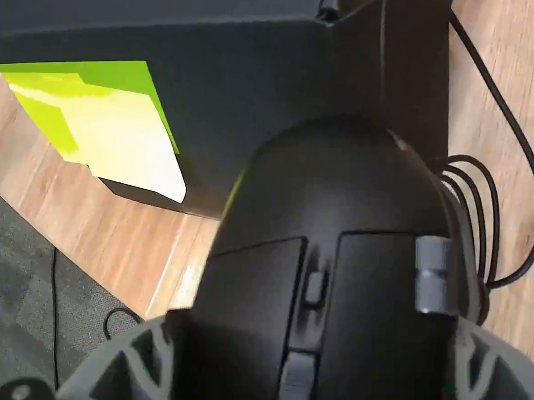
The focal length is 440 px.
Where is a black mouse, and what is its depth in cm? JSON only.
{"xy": [307, 390], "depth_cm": 9.0}
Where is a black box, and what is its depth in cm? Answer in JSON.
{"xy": [247, 14], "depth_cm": 15.2}
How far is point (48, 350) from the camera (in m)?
1.302
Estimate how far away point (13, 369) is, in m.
1.334
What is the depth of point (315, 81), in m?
0.164
